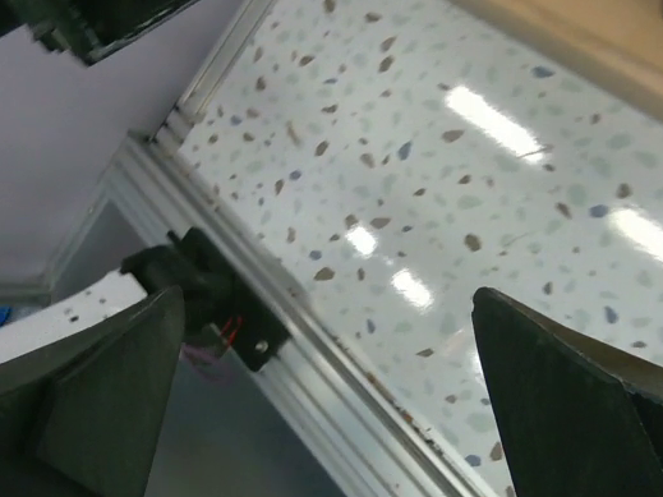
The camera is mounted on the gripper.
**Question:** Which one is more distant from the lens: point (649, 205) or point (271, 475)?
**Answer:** point (271, 475)

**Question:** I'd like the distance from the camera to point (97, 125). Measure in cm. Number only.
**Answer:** 68.8

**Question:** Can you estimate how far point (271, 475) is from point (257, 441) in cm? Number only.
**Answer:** 4.2

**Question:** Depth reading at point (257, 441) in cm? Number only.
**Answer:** 60.6

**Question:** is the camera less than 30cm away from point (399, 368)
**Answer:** no

